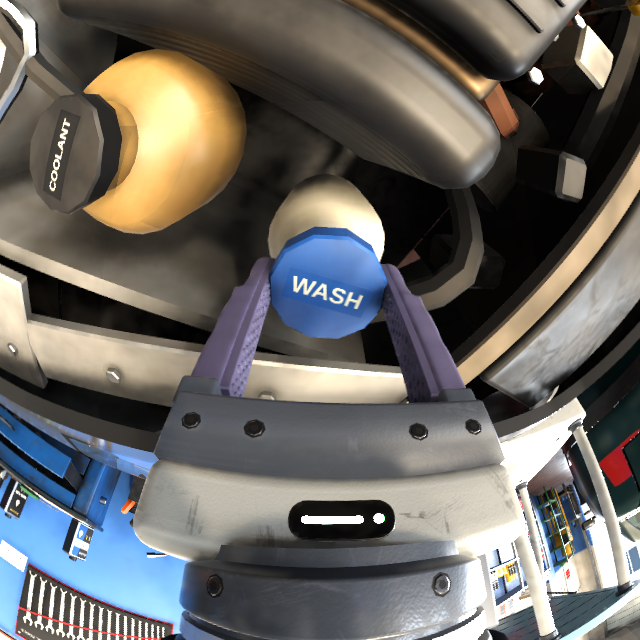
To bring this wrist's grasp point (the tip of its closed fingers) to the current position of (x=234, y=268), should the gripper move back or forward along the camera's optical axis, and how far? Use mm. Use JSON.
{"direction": "forward", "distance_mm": 103}

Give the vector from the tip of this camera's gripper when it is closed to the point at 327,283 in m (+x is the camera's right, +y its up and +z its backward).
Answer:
(0.000, -0.010, 0.026)

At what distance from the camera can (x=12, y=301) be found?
115 millimetres

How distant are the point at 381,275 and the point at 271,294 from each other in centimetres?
5.8

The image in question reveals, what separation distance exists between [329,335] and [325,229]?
6.0 cm

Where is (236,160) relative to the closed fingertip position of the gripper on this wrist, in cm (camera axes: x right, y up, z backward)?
(-6.7, 9.2, -1.4)

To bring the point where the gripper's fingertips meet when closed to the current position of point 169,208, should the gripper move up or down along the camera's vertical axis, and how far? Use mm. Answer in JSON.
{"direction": "up", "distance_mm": 41}

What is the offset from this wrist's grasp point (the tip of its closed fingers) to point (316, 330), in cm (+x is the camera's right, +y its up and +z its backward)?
(-0.6, -3.5, 0.8)

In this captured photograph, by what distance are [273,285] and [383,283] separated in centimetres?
5.7

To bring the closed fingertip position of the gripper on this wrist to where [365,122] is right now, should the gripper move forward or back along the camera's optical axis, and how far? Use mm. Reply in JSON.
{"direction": "back", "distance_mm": 50}

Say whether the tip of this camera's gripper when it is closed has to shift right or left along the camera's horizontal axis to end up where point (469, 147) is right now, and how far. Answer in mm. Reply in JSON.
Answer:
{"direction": "right", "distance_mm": 71}

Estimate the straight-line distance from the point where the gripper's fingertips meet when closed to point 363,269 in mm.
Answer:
35

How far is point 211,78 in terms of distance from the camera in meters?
0.112

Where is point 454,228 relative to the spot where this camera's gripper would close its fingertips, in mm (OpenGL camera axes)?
(104, 45, -33)

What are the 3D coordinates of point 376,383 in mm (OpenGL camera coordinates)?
(44, -50, -212)

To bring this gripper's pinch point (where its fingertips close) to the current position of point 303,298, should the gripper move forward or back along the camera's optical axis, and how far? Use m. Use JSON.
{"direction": "back", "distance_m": 0.020}

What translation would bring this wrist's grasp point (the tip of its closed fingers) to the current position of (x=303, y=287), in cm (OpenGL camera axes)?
(-1.3, -1.2, 2.4)

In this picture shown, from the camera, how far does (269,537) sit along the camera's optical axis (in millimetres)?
37

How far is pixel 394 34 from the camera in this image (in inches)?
3.19

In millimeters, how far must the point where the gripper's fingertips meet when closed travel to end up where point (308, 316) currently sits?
32
